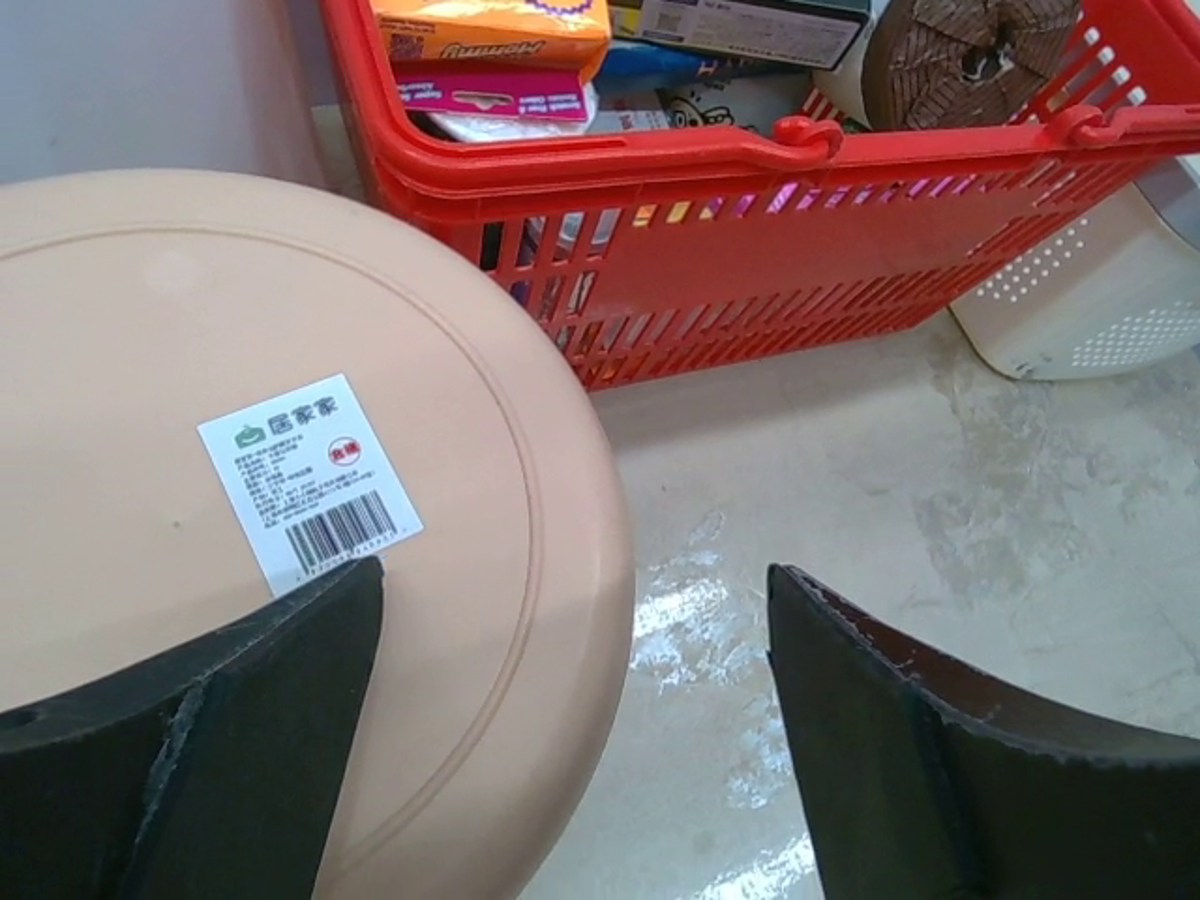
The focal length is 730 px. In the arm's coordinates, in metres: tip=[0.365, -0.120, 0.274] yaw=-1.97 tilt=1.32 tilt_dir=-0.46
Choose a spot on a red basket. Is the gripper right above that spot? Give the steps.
Red basket: at (715, 244)
Where the gripper would land: (562, 591)
Gap right in the picture ≈ 0.077 m
Gap up in the picture ≈ 0.185 m
Picture right, in the arm's axes = (cos(yaw), sin(yaw)) = (cos(-1.97), sin(-1.97)) = (-0.389, -0.921)
Picture up, in the arm's axes = (-sin(yaw), cos(yaw)) = (0.921, -0.389)
Move = gap right × picture right + gap up × picture up = 0.077 × (-0.389, -0.921) + 0.185 × (0.921, -0.389) = (0.140, -0.143) m
Target = tip + move = (0.365, -0.120) + (0.140, -0.143) = (0.505, -0.263) m
Distance to move = √(0.140² + (-0.143)²) = 0.200 m
Lined up (within 0.02 m)? 0.200 ≥ 0.02, so no
